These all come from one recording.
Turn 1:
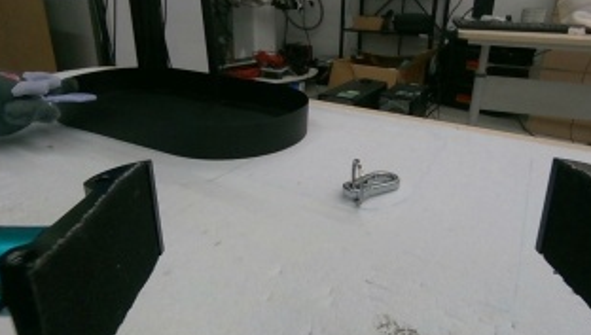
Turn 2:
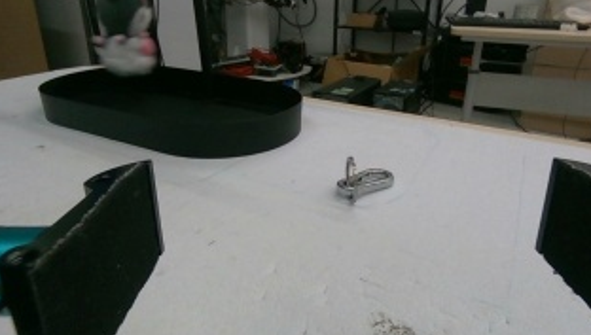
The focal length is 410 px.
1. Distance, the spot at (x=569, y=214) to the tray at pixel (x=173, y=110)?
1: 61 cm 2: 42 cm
2
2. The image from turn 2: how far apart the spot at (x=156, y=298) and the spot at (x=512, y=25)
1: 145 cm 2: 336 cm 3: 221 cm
1
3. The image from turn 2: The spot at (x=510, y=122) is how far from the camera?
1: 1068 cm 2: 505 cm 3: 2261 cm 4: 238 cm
4
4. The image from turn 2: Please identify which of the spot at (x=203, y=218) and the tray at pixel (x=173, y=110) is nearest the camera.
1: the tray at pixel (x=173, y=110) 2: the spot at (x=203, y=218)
2
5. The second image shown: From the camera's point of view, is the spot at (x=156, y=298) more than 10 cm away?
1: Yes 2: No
1
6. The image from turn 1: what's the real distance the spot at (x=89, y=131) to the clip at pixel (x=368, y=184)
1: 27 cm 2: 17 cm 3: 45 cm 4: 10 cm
1
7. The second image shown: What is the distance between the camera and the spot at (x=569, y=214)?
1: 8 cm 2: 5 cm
1
